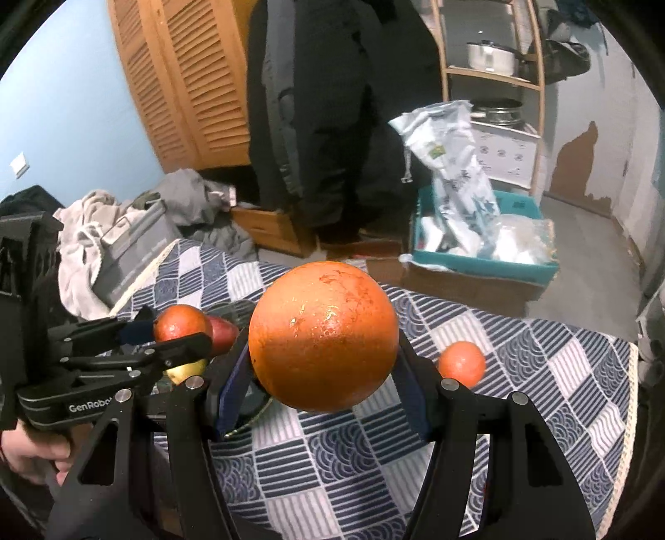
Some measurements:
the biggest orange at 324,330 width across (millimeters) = 57
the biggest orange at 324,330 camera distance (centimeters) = 8.2
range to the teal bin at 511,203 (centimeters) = 55.3
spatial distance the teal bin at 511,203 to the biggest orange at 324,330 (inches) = 28.9
